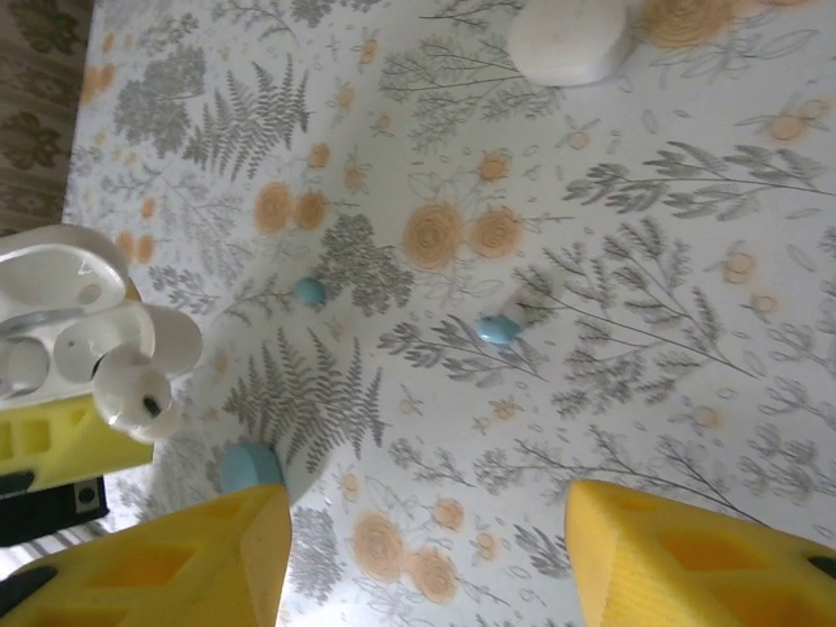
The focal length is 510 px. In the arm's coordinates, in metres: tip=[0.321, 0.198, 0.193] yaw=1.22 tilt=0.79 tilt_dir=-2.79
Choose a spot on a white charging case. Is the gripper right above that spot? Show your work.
White charging case: at (59, 328)
Going straight down, the gripper lands at: (629, 427)
Error right in the picture: about -0.093 m
Error up in the picture: about 0.038 m
Picture right, in the arm's axes = (cos(yaw), sin(yaw)) = (cos(1.22), sin(1.22)) = (0.344, 0.939)
Picture up, in the arm's axes = (-sin(yaw), cos(yaw)) = (-0.939, 0.344)
Move = error right * picture right + error up * picture up = -0.093 * (0.344, 0.939) + 0.038 * (-0.939, 0.344) = (-0.068, -0.074) m
Goal = tip + move = (0.321, 0.198) + (-0.068, -0.074) = (0.253, 0.124) m
Distance to move = sqrt((-0.068)^2 + (-0.074)^2) = 0.100 m
Lined up (within 0.02 m)? 0.100 >= 0.02, so no
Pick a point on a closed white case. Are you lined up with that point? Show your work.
Closed white case: at (568, 39)
Going straight down, the gripper lands at: (629, 427)
Error right in the picture: about -0.007 m
Error up in the picture: about 0.186 m
Picture right, in the arm's axes = (cos(yaw), sin(yaw)) = (cos(1.22), sin(1.22)) = (0.344, 0.939)
Picture up, in the arm's axes = (-sin(yaw), cos(yaw)) = (-0.939, 0.344)
Move = error right * picture right + error up * picture up = -0.007 * (0.344, 0.939) + 0.186 * (-0.939, 0.344) = (-0.177, 0.057) m
Goal = tip + move = (0.321, 0.198) + (-0.177, 0.057) = (0.144, 0.255) m
Distance to move = sqrt((-0.177)^2 + 0.057^2) = 0.186 m
Lined up (within 0.02 m)? 0.186 >= 0.02, so no
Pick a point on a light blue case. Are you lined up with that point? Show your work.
Light blue case: at (250, 463)
Going straight down, the gripper lands at: (629, 427)
Error right in the picture: about -0.244 m
Error up in the picture: about -0.030 m
Picture right, in the arm's axes = (cos(yaw), sin(yaw)) = (cos(1.22), sin(1.22)) = (0.344, 0.939)
Picture up, in the arm's axes = (-sin(yaw), cos(yaw)) = (-0.939, 0.344)
Move = error right * picture right + error up * picture up = -0.244 * (0.344, 0.939) + (-0.030) * (-0.939, 0.344) = (-0.056, -0.239) m
Goal = tip + move = (0.321, 0.198) + (-0.056, -0.239) = (0.265, -0.041) m
Distance to move = sqrt((-0.056)^2 + (-0.239)^2) = 0.245 m
Lined up (within 0.02 m)? 0.245 >= 0.02, so no
